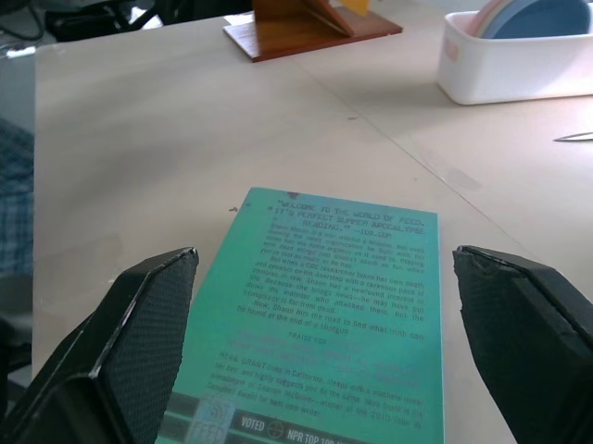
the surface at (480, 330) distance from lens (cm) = 9
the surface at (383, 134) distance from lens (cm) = 42
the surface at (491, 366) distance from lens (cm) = 8
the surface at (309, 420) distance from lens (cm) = 16
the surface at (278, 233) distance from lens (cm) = 24
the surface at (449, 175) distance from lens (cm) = 37
